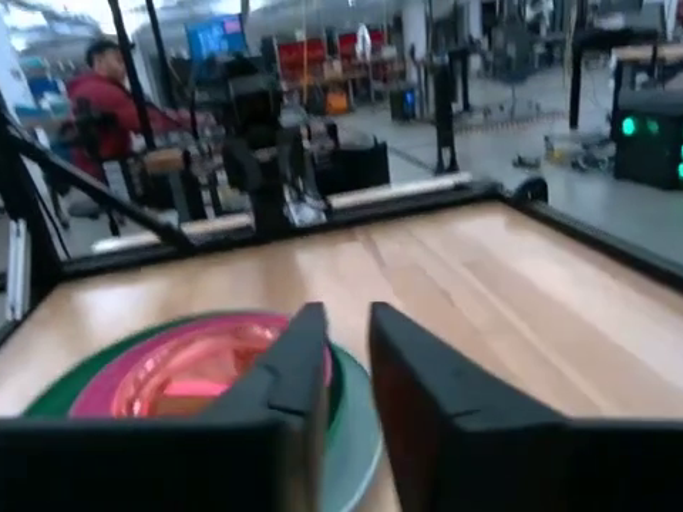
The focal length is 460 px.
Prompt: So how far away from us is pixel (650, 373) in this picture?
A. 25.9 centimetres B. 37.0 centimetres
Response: B

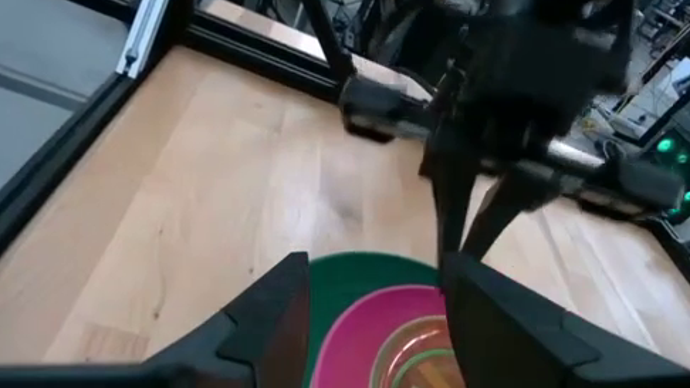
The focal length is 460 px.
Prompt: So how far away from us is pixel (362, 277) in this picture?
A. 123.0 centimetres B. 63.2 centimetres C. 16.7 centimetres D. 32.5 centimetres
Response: D

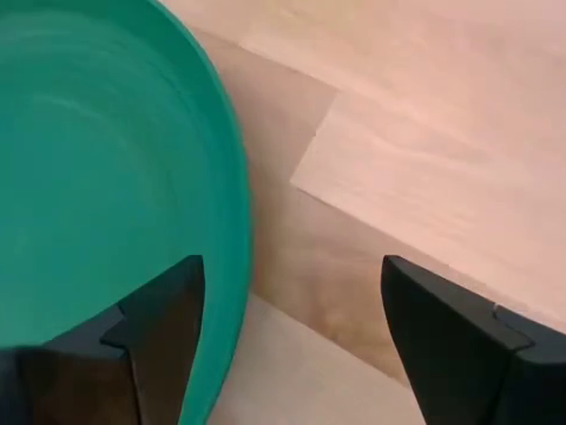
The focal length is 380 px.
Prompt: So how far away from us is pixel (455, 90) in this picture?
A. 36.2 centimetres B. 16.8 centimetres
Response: B

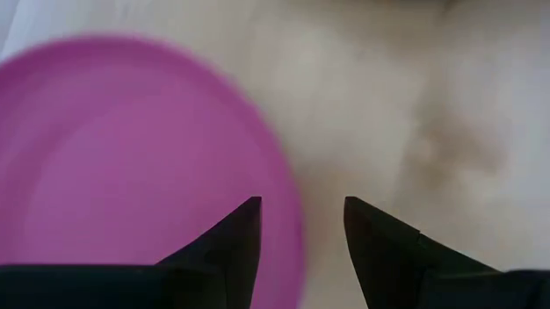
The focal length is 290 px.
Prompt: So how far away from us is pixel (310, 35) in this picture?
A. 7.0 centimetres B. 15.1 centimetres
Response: B

